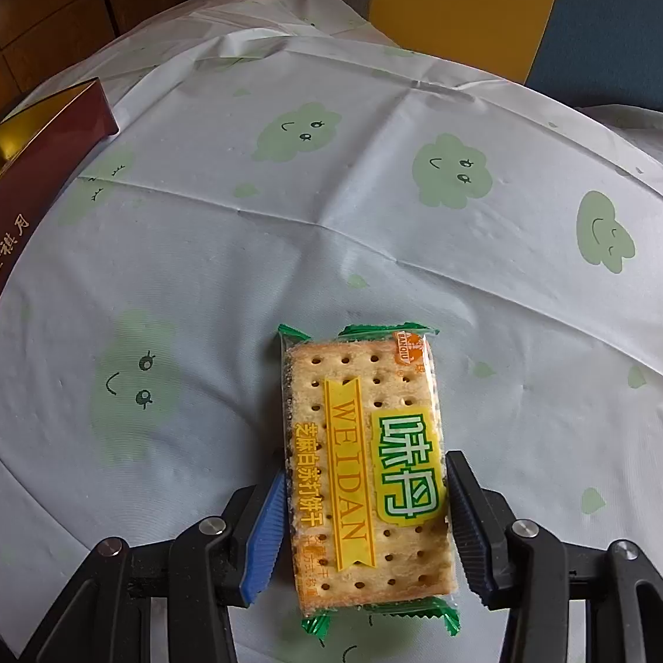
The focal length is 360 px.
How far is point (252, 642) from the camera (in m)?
0.094
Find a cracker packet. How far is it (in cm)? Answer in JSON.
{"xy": [364, 456], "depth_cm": 10.4}
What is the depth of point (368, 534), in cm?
9.6
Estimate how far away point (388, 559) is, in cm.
9.4
